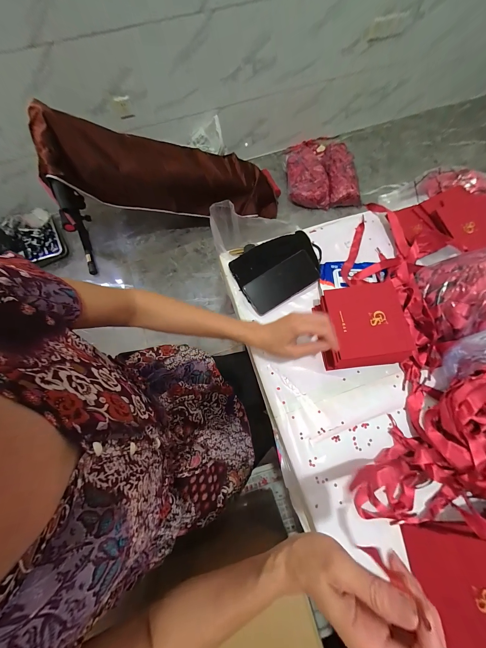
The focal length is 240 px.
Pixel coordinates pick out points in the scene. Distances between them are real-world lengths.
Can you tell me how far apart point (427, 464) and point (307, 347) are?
0.272 m

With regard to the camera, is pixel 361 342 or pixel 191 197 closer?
pixel 361 342

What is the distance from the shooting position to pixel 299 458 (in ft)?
1.431

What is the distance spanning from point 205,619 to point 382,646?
0.183 m

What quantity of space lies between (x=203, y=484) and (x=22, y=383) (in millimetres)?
394

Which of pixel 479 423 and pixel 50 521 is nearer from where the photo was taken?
pixel 50 521

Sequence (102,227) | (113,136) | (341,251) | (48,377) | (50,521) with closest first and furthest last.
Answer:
(50,521) < (48,377) < (341,251) < (113,136) < (102,227)

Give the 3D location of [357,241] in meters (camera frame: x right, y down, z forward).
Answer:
(0.283, -0.202, 0.586)

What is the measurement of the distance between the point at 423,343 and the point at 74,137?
4.889 feet

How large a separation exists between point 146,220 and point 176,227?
0.192 meters

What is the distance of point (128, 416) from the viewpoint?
0.269 meters

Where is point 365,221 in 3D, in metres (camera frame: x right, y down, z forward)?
(0.312, -0.261, 0.605)

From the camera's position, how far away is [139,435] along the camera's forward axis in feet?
0.912

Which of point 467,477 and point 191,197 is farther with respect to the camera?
point 191,197

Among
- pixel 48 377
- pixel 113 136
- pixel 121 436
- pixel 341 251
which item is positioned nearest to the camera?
pixel 48 377

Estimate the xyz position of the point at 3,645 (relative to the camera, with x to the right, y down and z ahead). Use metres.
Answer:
(-0.143, 0.193, 0.142)

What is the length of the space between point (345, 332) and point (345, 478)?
0.851ft

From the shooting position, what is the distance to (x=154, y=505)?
289 mm

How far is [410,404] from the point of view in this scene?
0.455m

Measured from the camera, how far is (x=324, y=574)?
0.206m

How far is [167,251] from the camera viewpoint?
1.597 m

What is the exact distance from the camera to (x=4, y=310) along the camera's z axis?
0.236 m

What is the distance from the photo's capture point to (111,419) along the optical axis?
0.244m
